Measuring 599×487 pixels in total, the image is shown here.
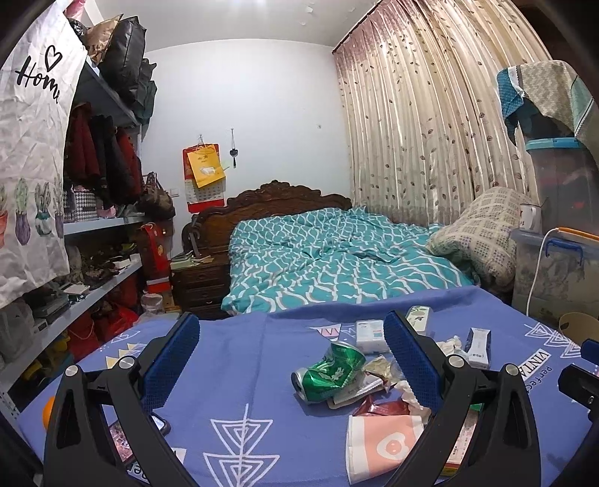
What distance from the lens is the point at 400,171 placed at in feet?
5.747

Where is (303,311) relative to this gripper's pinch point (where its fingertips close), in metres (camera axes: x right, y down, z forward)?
(0.025, 0.123, 0.461)

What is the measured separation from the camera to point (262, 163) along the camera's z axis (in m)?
2.217

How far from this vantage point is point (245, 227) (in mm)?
2064

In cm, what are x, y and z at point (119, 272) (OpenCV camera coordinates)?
(-113.3, 14.1, 117.4)

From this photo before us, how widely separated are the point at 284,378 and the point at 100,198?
1.540 metres

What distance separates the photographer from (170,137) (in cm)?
187.4

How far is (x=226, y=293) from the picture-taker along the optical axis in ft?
5.941

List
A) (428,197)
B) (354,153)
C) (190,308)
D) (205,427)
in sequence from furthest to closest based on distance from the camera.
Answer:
1. (354,153)
2. (190,308)
3. (428,197)
4. (205,427)

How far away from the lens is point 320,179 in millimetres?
2422

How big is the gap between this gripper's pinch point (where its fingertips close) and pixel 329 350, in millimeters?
231

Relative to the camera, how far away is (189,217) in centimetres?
207.7

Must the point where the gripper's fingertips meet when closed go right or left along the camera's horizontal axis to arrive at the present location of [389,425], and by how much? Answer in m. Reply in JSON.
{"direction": "right", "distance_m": 0.104}

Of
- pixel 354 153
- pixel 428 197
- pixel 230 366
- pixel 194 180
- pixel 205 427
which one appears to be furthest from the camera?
pixel 354 153

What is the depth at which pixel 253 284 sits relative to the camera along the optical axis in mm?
877

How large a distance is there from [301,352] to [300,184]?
7.032 feet

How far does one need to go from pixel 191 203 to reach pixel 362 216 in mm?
1709

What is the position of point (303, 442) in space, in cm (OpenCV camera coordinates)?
(1.2, 23.5, 21.0)

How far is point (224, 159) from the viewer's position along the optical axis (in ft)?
6.866

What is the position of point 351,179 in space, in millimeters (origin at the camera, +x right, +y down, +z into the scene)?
(657, -820, 2483)

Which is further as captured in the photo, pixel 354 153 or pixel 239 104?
pixel 354 153

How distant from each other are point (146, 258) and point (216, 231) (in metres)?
0.731

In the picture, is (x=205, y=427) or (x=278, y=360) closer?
(x=205, y=427)

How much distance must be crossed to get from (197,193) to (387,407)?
226.0 centimetres

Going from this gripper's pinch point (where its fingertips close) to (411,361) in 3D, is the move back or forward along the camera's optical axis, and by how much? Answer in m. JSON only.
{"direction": "back", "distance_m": 0.051}

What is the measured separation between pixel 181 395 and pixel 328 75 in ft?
10.383

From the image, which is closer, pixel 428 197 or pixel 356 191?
pixel 428 197
